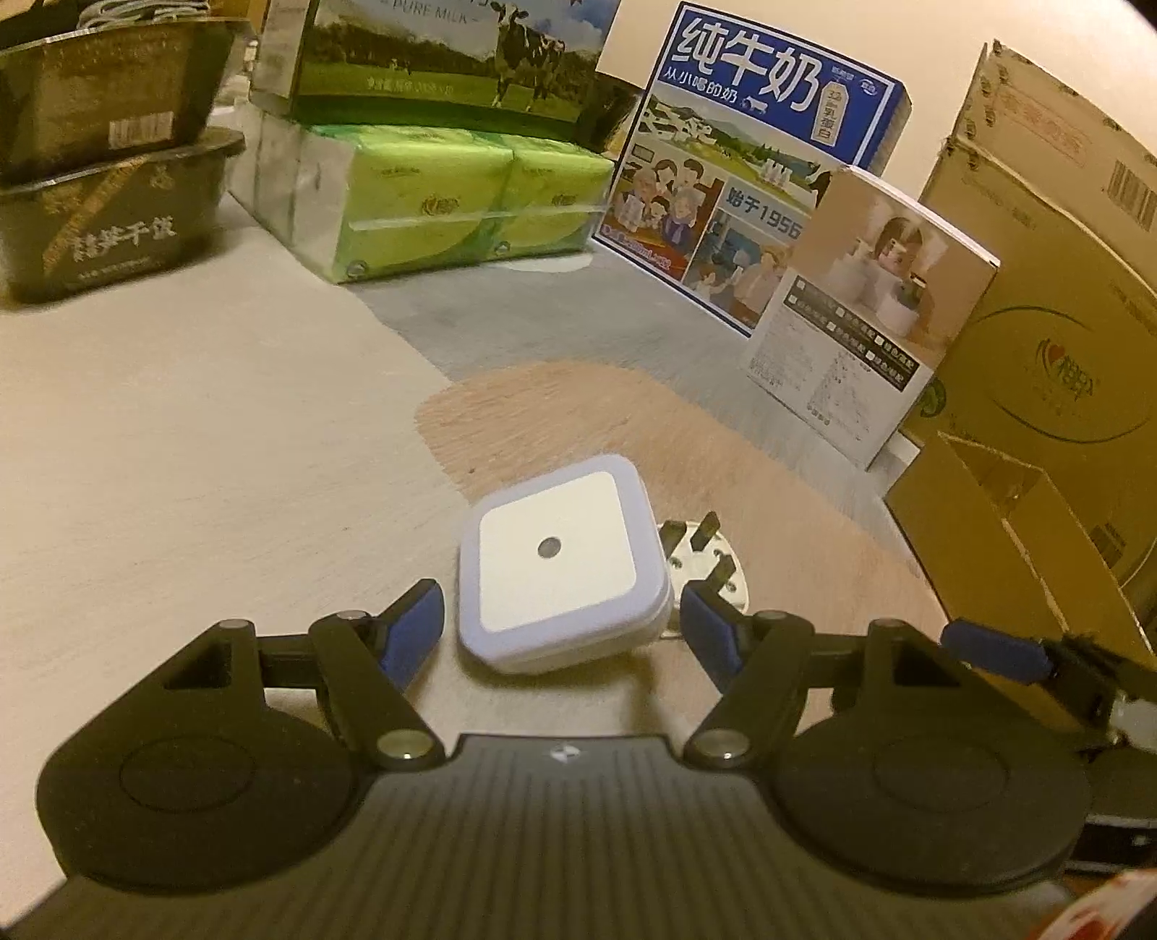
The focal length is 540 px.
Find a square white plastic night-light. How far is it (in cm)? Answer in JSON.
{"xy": [561, 565], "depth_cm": 15.8}
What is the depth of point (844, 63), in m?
0.305
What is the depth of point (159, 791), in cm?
4.1
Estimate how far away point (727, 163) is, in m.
0.410
